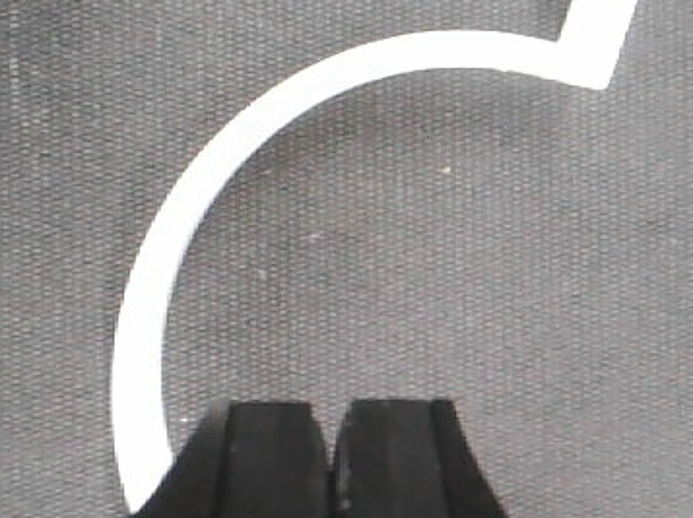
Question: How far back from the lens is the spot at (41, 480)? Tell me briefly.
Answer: Roughly 22.9 cm.

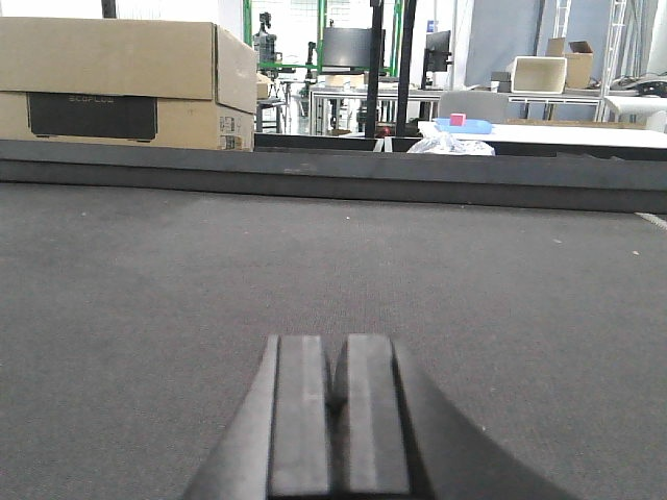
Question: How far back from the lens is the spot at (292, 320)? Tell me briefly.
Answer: Roughly 49.0 cm.

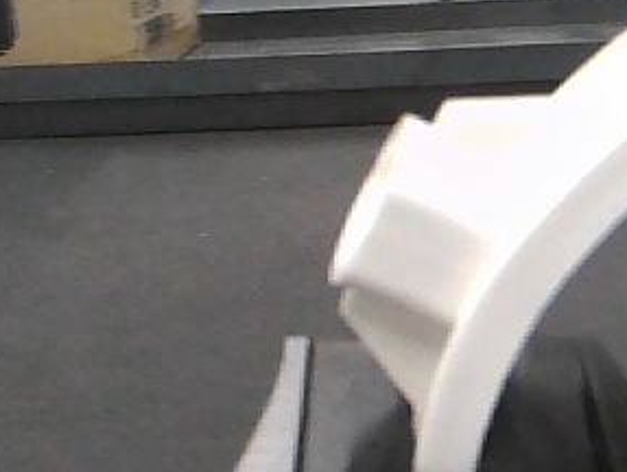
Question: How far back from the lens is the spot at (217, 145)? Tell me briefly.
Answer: Roughly 103.5 cm.

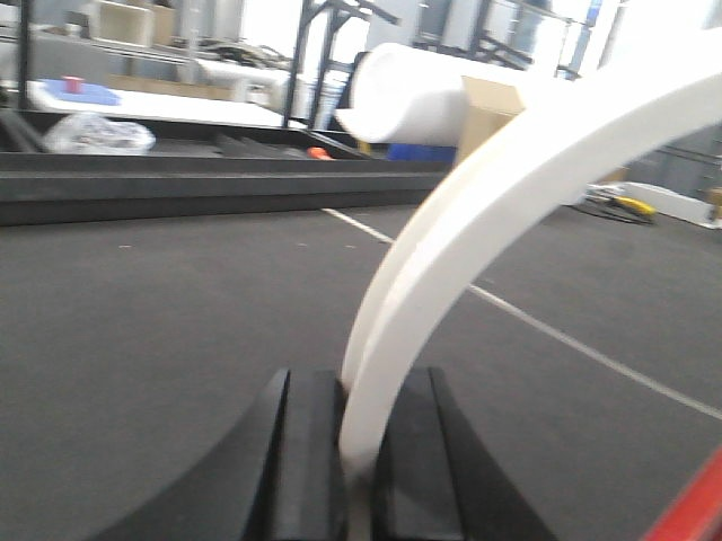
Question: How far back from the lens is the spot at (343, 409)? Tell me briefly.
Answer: Roughly 10.0 cm.

